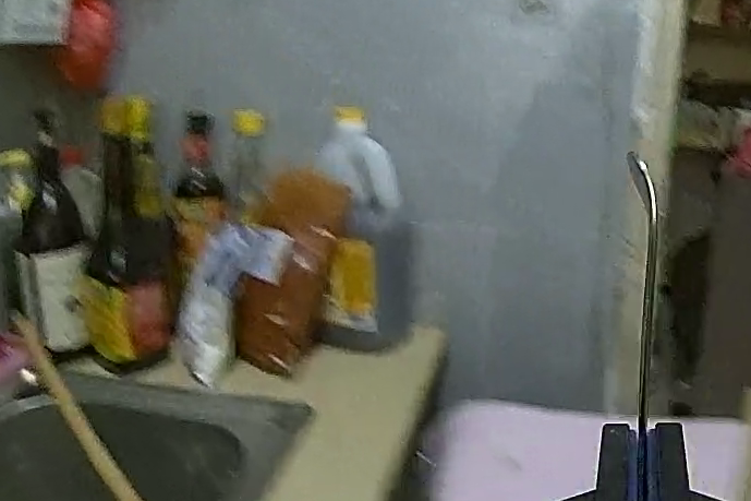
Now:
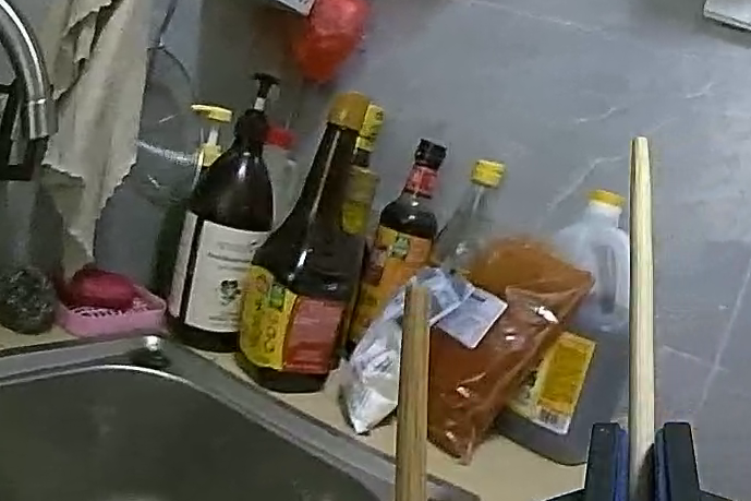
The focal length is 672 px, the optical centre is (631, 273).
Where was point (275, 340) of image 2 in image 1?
[120, 334]
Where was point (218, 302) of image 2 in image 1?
[67, 320]
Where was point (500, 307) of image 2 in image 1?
[286, 239]
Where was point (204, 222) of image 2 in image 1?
[33, 256]
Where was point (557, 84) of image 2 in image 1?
[289, 25]
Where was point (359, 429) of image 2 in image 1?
[205, 381]
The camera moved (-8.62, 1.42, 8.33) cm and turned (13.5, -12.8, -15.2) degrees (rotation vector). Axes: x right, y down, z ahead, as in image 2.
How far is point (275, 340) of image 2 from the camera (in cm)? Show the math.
Match in image 1: (120, 334)
Lens distortion: too large to triangulate
Depth ≈ 51.2 cm
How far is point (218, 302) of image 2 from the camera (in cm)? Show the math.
Match in image 1: (67, 320)
Lens distortion: too large to triangulate
Depth ≈ 53.3 cm
